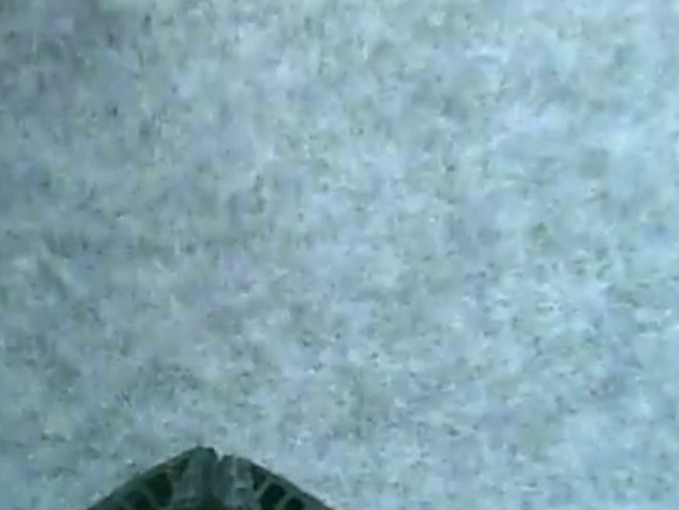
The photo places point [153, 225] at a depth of 0.144 metres.
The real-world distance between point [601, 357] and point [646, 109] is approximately 0.044 metres.
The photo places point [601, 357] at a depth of 0.142 metres.
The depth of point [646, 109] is 0.153 metres.
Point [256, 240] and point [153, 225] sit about 0.018 metres from each other.
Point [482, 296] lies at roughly 0.143 metres from the camera.
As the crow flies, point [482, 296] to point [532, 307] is 0.008 metres.
